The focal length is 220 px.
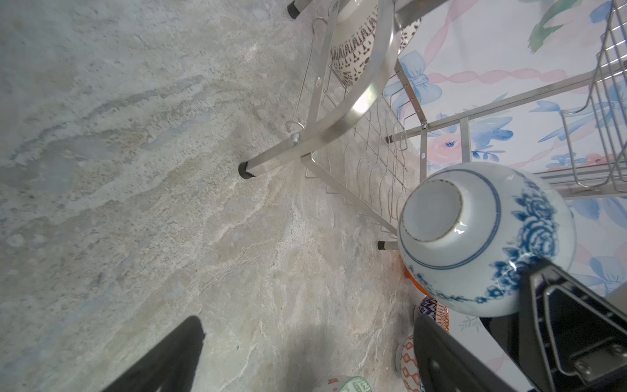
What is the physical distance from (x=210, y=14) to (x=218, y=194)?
160 millimetres

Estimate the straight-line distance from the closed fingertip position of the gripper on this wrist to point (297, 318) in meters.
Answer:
0.177

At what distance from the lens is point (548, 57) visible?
0.393m

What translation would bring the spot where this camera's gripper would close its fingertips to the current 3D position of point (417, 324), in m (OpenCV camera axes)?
(0.045, -0.002, -0.004)

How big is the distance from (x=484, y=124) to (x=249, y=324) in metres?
0.679

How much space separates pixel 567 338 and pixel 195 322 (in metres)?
0.215

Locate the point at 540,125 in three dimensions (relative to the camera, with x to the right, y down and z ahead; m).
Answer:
(0.558, -0.167, 0.528)

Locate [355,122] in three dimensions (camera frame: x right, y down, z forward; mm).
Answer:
(29, -45, 137)

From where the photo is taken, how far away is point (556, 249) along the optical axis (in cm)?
12.9

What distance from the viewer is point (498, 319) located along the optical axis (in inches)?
6.31

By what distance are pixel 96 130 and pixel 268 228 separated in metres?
0.150

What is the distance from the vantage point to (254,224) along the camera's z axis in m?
0.222

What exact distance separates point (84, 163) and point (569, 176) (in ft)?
3.336

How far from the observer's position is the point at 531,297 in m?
0.128

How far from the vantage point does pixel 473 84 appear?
46.4 cm

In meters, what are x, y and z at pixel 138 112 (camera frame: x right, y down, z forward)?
(-0.123, -0.059, 0.159)

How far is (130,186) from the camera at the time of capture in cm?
15.2

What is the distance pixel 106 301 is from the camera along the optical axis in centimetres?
13.8

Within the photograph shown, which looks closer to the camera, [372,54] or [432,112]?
[372,54]

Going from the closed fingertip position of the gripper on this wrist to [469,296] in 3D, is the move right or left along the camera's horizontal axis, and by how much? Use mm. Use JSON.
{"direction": "right", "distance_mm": 106}

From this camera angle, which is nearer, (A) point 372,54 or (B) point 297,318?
(A) point 372,54

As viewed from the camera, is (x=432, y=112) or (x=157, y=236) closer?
(x=157, y=236)

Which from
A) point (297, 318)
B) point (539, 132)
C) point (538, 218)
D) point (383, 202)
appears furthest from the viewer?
point (539, 132)

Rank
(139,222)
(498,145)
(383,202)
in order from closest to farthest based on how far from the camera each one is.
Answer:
(139,222), (383,202), (498,145)

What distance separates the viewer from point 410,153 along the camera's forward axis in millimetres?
601

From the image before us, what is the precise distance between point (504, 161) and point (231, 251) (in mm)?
815

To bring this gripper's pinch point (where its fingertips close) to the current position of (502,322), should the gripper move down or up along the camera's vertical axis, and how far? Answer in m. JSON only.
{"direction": "down", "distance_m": 0.032}
